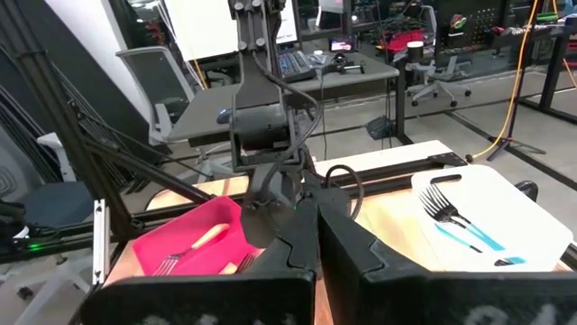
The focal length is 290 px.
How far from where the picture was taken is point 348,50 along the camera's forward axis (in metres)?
1.267

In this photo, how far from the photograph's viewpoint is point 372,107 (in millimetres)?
3512

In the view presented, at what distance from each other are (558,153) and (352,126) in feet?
5.485

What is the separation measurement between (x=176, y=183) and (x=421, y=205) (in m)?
0.456

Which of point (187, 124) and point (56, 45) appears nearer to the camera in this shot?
point (187, 124)

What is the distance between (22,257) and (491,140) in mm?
2932

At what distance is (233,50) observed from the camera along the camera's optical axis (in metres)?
2.947

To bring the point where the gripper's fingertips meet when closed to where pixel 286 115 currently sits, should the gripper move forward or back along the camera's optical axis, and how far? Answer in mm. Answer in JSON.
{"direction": "forward", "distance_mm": 231}

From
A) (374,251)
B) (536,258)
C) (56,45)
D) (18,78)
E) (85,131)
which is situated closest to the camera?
(374,251)

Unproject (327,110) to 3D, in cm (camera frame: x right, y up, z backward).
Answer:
(42.1, 64.1, -365.2)

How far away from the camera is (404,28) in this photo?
2.398 metres

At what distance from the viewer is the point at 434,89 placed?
3358mm

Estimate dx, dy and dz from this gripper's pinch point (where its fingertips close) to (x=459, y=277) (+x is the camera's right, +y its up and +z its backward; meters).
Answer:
(0.010, 0.004, 0.073)

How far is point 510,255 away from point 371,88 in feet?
2.283

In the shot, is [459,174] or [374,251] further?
[459,174]

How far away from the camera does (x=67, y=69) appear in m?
2.383

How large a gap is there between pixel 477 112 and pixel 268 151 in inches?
130.93

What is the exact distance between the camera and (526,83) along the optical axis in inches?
130.74

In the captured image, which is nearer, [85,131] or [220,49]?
[85,131]

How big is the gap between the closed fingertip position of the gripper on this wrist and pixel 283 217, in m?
0.192

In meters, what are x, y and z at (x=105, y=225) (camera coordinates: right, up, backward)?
(-0.365, -0.122, -0.558)

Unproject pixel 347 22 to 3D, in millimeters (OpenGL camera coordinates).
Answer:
(231, 603, -1253)

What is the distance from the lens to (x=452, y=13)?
190.1 cm

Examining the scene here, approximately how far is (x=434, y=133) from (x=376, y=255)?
2.984 m

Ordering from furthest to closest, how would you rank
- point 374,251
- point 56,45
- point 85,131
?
point 56,45, point 85,131, point 374,251

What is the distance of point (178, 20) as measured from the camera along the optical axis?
2.738 metres

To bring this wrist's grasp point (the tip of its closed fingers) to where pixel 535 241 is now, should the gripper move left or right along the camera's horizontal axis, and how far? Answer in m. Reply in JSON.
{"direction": "right", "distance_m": 0.310}
